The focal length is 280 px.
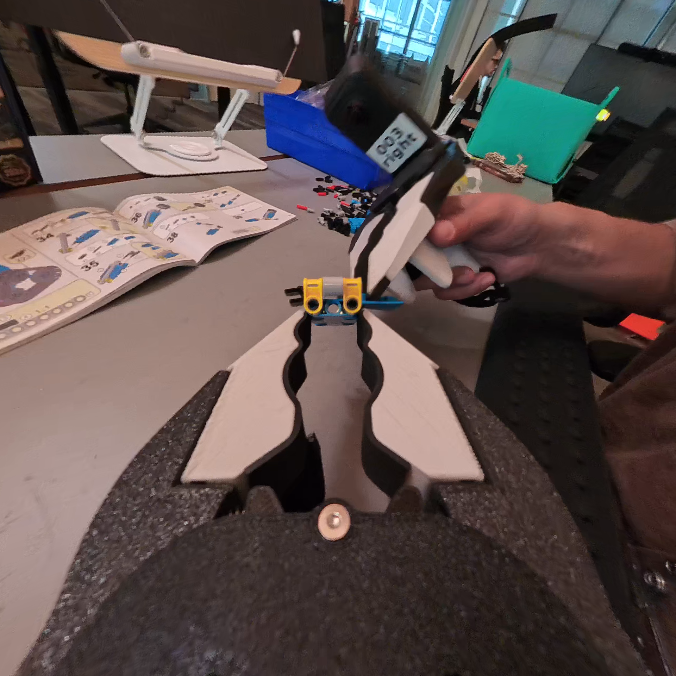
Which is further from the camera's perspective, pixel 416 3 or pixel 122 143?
pixel 416 3

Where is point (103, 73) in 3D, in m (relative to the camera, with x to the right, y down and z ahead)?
(-1.489, -1.681, 1.800)

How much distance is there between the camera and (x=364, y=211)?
48.6 cm

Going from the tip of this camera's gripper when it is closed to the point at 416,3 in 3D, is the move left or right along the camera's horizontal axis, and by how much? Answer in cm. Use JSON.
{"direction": "right", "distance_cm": 128.9}

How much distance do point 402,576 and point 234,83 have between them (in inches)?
22.01

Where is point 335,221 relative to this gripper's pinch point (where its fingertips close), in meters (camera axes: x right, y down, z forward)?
(-0.004, -0.159, 0.271)

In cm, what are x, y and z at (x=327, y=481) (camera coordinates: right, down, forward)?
(-0.7, 8.8, 17.5)

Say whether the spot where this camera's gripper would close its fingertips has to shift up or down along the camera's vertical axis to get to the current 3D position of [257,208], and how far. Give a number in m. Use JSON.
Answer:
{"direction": "up", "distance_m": 0.172}

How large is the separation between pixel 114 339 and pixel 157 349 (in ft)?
0.101

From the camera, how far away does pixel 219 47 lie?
37.3 centimetres

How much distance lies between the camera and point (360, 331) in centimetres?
13.0

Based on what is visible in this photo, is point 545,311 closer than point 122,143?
Yes

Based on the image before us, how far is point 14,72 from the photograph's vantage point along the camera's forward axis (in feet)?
7.362

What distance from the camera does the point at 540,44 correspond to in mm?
4952

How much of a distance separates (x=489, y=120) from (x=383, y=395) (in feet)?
5.100

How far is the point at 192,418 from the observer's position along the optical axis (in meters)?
0.076

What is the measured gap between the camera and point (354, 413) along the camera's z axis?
0.213 m

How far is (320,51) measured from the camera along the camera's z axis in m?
0.487

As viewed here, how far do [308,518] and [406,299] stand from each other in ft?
0.577

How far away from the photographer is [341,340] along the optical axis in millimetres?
263

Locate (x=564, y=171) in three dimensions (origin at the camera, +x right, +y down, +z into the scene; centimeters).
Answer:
(91.3, -66.9, 114.3)

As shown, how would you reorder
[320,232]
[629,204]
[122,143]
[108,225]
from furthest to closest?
1. [629,204]
2. [122,143]
3. [320,232]
4. [108,225]

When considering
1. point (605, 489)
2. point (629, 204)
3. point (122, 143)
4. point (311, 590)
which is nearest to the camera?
point (311, 590)

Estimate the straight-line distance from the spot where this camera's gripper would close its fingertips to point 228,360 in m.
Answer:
0.113

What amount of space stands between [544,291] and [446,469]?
0.423 m

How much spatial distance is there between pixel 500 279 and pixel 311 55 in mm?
508

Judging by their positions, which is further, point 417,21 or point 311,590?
point 417,21
